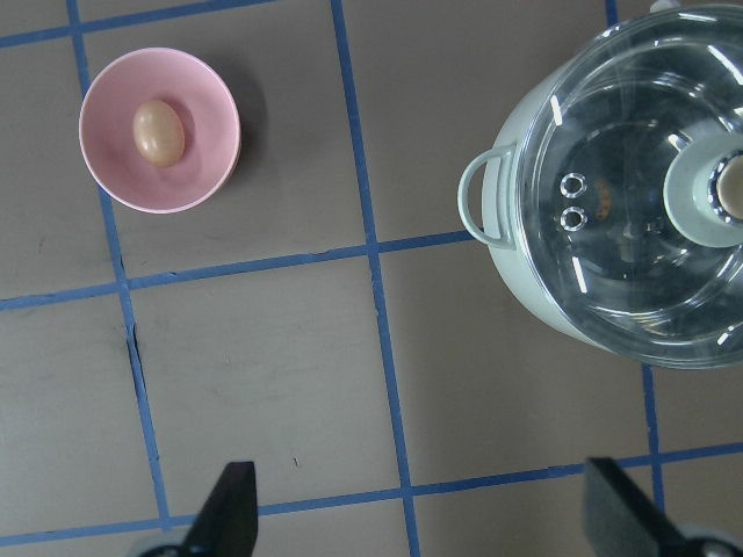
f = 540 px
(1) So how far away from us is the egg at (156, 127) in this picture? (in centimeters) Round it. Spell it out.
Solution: forty-seven centimetres
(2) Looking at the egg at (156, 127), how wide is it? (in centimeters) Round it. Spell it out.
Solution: four centimetres
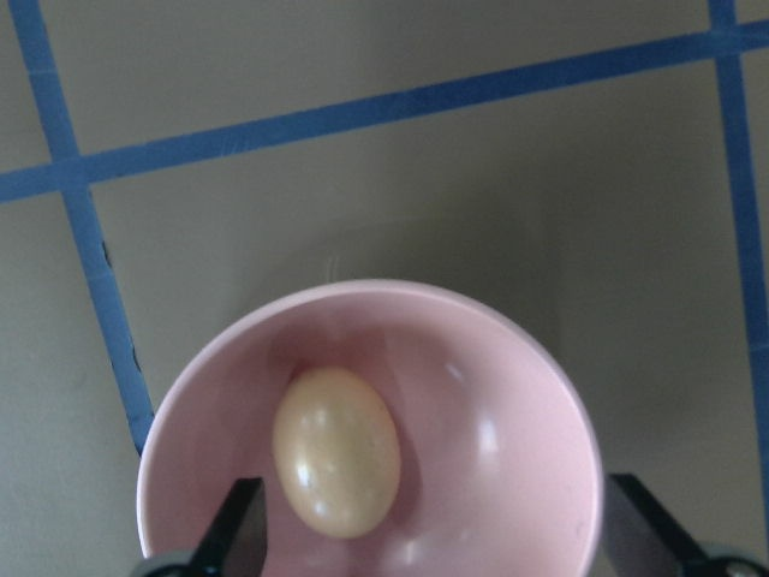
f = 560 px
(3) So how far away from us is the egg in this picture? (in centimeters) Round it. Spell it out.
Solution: nineteen centimetres
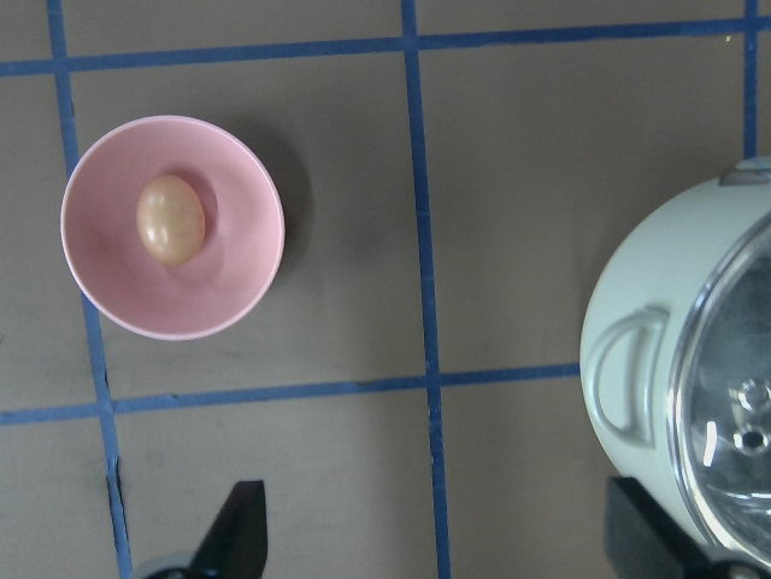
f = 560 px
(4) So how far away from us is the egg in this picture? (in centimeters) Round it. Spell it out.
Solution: thirty-seven centimetres
